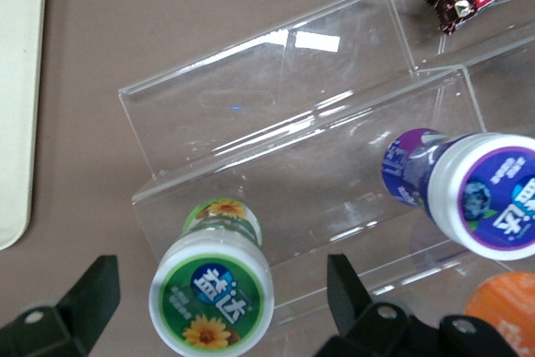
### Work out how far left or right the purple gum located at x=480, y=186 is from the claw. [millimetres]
108 mm right

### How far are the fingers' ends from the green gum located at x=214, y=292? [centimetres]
1.5 cm

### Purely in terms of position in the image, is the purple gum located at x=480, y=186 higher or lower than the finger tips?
higher

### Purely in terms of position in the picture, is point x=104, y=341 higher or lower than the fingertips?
lower

